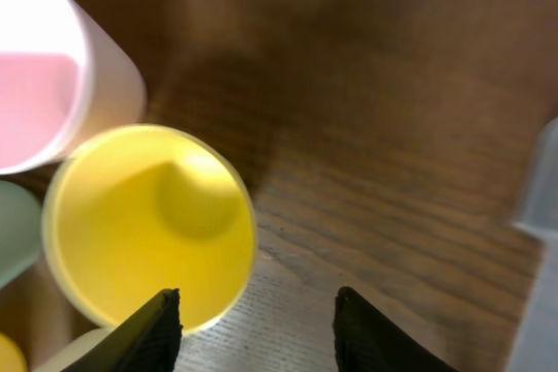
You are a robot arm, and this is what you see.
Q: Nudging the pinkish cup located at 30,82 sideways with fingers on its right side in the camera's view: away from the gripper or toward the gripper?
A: Away from the gripper
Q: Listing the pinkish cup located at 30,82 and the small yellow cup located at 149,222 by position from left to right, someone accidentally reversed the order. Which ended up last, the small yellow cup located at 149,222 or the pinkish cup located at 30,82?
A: The pinkish cup
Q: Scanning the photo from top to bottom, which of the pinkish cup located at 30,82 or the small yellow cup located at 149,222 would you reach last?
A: The small yellow cup
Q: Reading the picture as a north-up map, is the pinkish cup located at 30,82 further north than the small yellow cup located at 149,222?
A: Yes
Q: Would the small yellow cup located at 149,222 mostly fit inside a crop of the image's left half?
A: Yes
